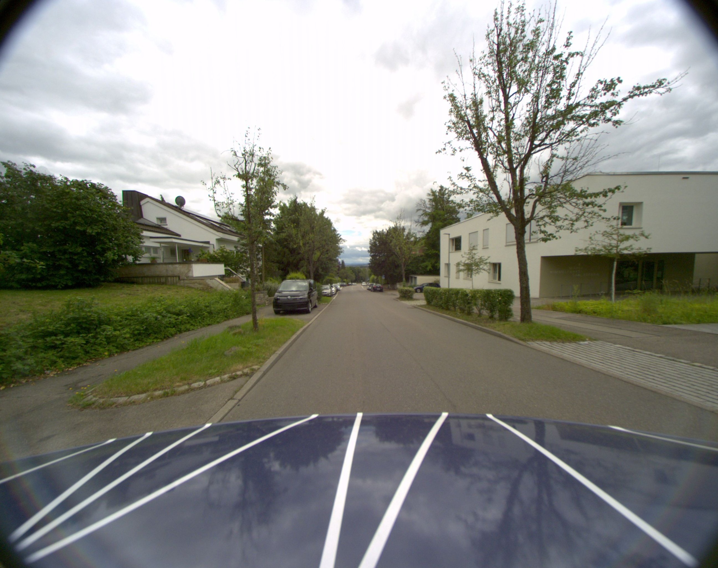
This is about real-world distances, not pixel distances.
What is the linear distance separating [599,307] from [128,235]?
2180cm

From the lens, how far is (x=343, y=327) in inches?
371

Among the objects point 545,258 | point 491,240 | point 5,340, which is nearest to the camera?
point 5,340

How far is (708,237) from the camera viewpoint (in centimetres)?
1512

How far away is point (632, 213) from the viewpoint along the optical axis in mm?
15326

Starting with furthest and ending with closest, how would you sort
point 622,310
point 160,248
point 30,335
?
point 160,248
point 622,310
point 30,335

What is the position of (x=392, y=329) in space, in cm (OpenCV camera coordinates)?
(114, 152, 909)

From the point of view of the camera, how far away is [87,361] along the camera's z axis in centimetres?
563

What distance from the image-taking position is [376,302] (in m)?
21.1

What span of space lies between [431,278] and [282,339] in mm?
38069

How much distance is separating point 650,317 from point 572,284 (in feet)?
38.7

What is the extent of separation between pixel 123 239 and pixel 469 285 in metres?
29.6

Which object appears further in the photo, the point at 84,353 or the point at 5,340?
the point at 84,353

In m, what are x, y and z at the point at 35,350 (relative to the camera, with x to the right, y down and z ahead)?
(-6.30, 1.22, 4.89)

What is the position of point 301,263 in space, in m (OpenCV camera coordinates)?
(-7.93, -3.08, 34.01)

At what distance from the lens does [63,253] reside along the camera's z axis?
1048cm

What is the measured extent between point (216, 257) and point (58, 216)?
31.6ft

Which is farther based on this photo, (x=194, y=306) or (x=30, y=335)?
(x=194, y=306)

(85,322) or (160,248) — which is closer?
(85,322)

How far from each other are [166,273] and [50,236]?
4505mm

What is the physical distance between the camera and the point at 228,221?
21.6ft

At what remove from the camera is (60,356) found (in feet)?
17.9

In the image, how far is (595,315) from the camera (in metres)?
9.55
